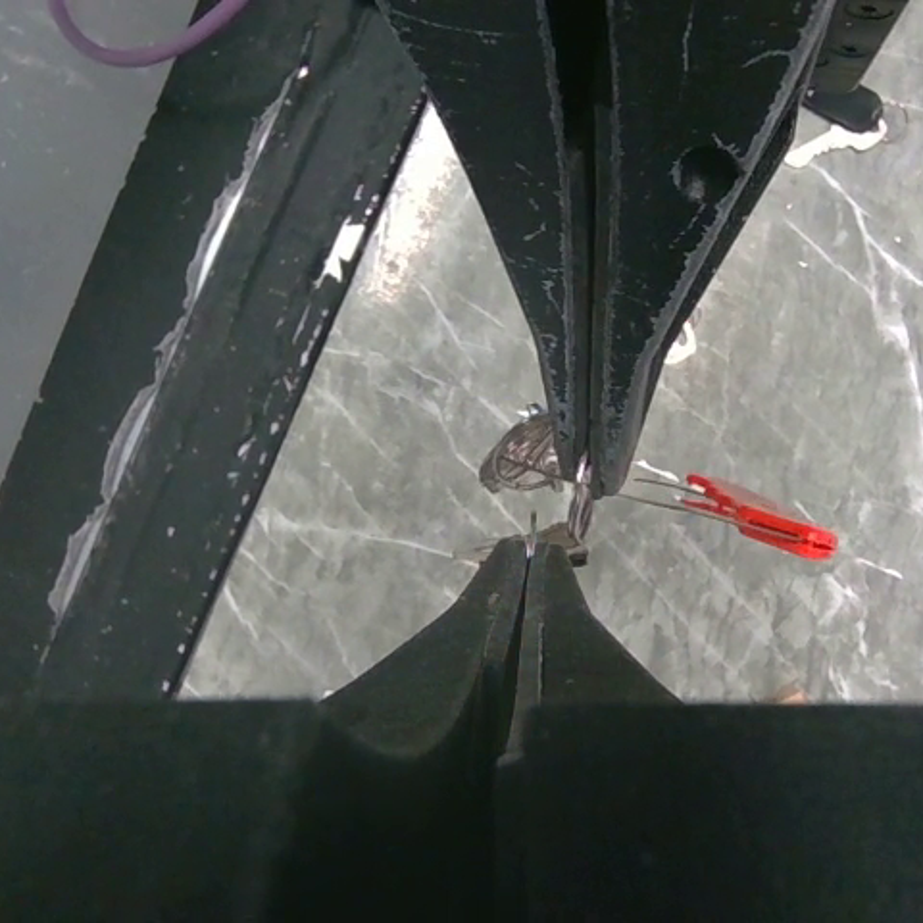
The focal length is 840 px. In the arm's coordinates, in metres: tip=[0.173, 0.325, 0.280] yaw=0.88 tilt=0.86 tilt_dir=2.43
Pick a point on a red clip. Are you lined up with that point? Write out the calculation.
Red clip: pixel (764, 520)
Where the gripper would land if it went straight down: (543, 489)
Gap right in the image ≈ 0.111 m
Gap up in the image ≈ -0.016 m
Image right, in the arm's axes = (cos(yaw), sin(yaw)) = (cos(0.88), sin(0.88)) = (0.637, 0.771)
Image up, in the arm's axes = (-sin(yaw), cos(yaw)) = (-0.771, 0.637)
Move = gap right × image right + gap up × image up = 0.111 × (0.637, 0.771) + (-0.016) × (-0.771, 0.637) = (0.083, 0.075) m
New position = tip + move = (0.173, 0.325) + (0.083, 0.075) = (0.256, 0.400) m
Length of the move = √(0.083² + 0.075²) = 0.112 m
Lined up (within 0.02 m)? 0.112 ≥ 0.02, so no
